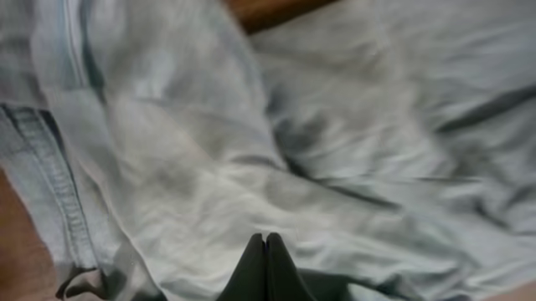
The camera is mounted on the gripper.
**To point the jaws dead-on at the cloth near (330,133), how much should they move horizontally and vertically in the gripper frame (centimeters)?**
right 3.0 cm, up 2.2 cm

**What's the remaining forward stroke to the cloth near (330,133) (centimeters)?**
about 5.1 cm

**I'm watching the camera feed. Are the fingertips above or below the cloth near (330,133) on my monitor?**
below

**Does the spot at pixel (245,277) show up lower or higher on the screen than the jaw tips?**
lower

